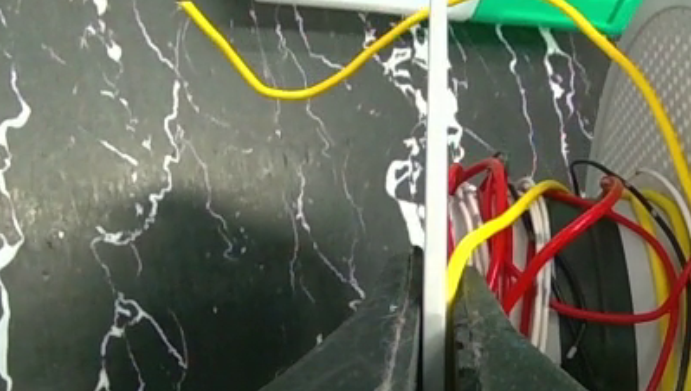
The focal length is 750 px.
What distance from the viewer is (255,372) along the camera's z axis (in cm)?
34.5

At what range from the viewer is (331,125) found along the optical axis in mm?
382

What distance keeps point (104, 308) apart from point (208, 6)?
0.478ft

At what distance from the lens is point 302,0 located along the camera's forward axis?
353 mm

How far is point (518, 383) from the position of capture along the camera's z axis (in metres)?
0.08

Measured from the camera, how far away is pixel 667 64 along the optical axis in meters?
0.19

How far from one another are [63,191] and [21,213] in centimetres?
1.8

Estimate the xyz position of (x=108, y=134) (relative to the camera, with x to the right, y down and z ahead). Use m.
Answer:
(-0.099, -0.026, 0.333)

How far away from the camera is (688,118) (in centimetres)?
18.0

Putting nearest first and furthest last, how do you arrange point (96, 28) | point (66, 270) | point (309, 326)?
point (66, 270) → point (96, 28) → point (309, 326)

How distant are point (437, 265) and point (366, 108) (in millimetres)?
283

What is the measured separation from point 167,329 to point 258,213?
0.07 m

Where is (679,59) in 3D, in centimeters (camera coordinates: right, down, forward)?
(8.7, -3.6, 18.5)

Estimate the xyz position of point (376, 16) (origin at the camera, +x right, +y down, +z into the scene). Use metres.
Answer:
(0.018, -0.097, 0.405)

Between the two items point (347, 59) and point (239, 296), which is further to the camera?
point (347, 59)

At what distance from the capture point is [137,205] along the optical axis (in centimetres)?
33.4

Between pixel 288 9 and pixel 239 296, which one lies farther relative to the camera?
pixel 288 9

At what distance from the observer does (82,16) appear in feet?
1.10

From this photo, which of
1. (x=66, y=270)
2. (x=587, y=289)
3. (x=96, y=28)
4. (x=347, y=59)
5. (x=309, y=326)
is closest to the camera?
(x=587, y=289)

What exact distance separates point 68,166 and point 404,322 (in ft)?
0.82

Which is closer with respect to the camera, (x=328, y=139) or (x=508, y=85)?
(x=328, y=139)

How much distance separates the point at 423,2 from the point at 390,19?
32 millimetres

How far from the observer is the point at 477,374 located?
0.280 ft
